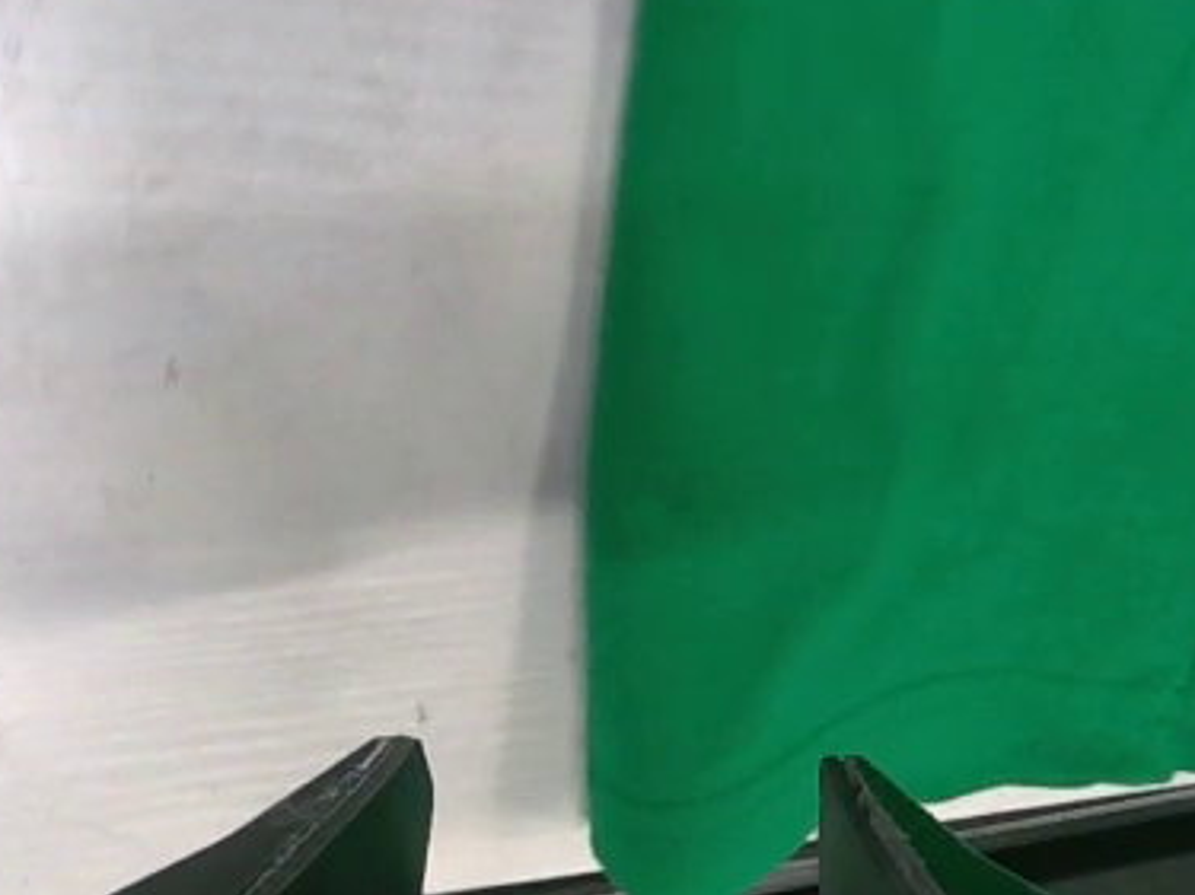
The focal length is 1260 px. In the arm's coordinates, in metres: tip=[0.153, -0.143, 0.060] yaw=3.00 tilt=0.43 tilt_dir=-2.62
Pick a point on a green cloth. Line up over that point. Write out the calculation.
Green cloth: pixel (1145, 307)
Spot straight below the gripper: (521, 574)
Offset right in the image ≈ 0.094 m
Offset up in the image ≈ 0.033 m
Image right, in the arm's axes = (cos(yaw), sin(yaw)) = (cos(3.00), sin(3.00)) = (-0.990, 0.141)
Image up, in the arm's axes = (-sin(yaw), cos(yaw)) = (-0.141, -0.990)
Move = offset right · image right + offset up · image up = 0.094 · (-0.990, 0.141) + 0.033 · (-0.141, -0.990) = (-0.098, -0.019) m
Goal = tip + move = (0.153, -0.143) + (-0.098, -0.019) = (0.055, -0.162) m
Distance to move = √((-0.098)² + (-0.019)²) = 0.100 m
Lined up before the move (within 0.02 m)? 0.100 ≥ 0.02, so no
